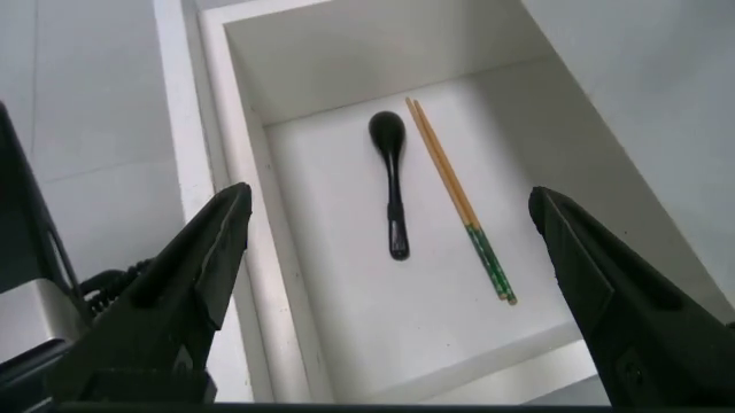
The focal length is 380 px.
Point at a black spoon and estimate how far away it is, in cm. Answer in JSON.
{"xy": [396, 224], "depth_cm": 36.1}
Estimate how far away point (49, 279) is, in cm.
27.4
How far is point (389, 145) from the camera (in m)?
0.38
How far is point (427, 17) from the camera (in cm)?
35.4
